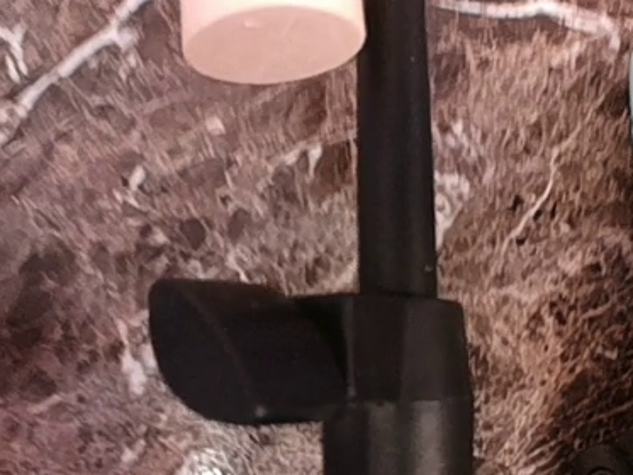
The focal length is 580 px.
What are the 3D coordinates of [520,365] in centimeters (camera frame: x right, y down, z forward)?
(7.0, 4.4, 18.9)

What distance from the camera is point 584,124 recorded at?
0.687 ft

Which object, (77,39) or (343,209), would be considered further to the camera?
(77,39)

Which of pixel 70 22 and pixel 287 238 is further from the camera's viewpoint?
pixel 70 22

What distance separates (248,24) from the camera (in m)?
0.073

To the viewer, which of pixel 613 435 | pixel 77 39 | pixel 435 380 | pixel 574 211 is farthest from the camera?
pixel 77 39

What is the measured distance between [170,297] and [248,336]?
13 millimetres

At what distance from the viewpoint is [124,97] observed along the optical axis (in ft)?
0.765

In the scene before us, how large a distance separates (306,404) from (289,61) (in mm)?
47

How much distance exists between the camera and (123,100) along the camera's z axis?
23.3 cm

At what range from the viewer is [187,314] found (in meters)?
0.067

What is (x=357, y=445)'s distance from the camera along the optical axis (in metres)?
0.071

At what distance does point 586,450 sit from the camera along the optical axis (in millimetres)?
164

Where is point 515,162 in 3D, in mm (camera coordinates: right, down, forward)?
(74, -29, 208)

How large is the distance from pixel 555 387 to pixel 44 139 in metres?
0.227

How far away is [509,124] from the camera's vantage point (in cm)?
21.2

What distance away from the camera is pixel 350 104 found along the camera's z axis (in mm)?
221

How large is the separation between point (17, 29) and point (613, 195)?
0.279m

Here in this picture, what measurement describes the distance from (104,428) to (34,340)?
0.046 m

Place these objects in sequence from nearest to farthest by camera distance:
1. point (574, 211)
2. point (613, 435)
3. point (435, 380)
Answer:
point (435, 380) → point (613, 435) → point (574, 211)

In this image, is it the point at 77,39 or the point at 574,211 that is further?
the point at 77,39

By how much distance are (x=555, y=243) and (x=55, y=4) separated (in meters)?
0.251

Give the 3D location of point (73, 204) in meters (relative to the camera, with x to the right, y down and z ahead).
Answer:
(-0.099, -0.015, 0.224)
